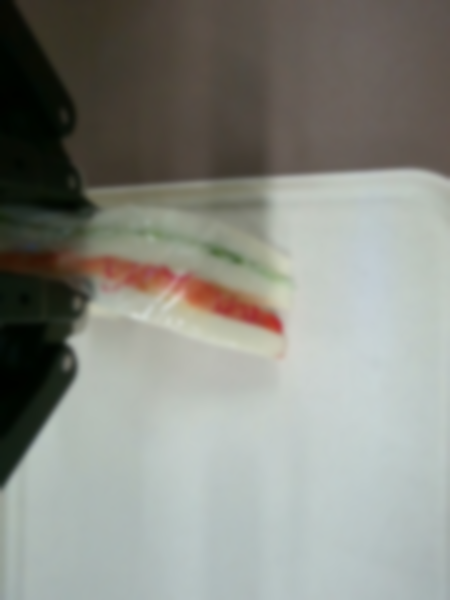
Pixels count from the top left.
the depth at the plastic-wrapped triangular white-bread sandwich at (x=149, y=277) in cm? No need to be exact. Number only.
13
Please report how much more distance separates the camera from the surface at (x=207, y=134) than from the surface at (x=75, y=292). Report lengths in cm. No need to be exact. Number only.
10
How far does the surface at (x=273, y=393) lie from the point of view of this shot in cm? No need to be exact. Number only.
20
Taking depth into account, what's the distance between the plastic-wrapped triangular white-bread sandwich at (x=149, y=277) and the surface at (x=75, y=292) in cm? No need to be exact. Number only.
3
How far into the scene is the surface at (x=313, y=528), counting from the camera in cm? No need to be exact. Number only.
19
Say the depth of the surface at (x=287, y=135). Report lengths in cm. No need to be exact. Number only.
20
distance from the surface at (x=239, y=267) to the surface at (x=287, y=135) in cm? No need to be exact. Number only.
10
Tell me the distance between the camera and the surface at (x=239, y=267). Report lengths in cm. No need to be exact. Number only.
15
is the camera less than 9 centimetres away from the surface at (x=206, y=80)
No
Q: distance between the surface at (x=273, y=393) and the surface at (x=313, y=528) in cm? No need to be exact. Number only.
7
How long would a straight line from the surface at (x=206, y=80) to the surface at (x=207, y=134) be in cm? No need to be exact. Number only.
3
